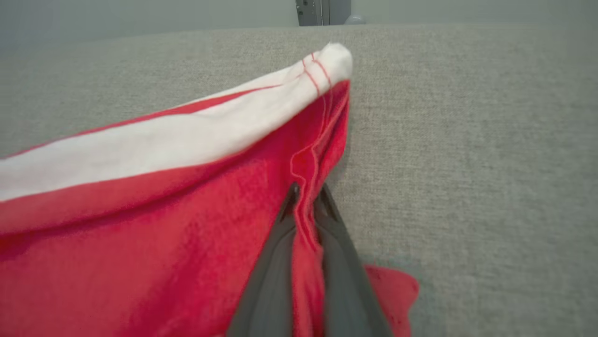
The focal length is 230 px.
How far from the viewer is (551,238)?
0.078 metres

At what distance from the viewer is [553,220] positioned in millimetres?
81
